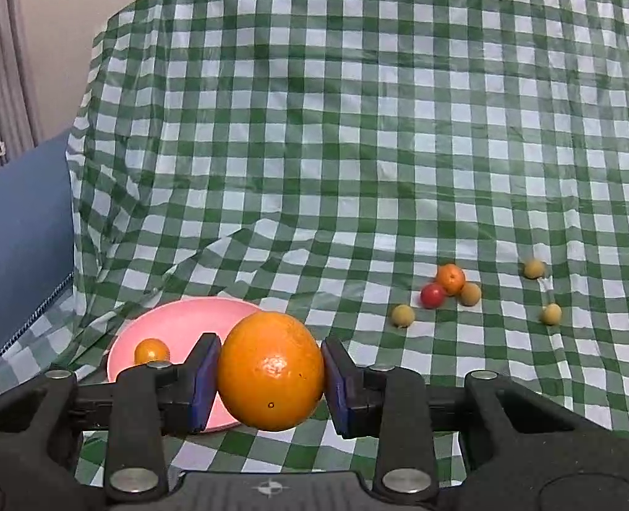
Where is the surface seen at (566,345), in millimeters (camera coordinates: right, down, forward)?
(308, 111, 496)

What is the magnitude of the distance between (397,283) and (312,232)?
16.7cm

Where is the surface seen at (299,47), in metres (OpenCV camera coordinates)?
(-0.021, -0.348, 0.724)

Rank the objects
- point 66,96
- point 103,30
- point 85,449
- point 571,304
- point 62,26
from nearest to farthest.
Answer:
1. point 85,449
2. point 571,304
3. point 103,30
4. point 62,26
5. point 66,96

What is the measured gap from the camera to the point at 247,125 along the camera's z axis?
74.1 centimetres

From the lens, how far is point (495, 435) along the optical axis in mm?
71

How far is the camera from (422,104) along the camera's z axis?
0.715 meters

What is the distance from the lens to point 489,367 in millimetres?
475

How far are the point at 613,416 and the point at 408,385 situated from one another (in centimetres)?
44.5

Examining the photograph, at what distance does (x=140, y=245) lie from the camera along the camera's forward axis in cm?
65.5

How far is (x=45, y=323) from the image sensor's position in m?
0.486

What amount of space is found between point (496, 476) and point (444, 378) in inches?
17.19

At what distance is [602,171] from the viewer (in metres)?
0.646

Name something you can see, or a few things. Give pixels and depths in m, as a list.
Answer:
- plate (184,321): 0.526 m

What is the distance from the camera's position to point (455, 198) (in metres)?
0.679

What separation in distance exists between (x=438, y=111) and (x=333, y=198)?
0.227 m

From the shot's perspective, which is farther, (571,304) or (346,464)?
(571,304)

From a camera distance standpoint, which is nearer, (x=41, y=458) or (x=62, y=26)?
(x=41, y=458)
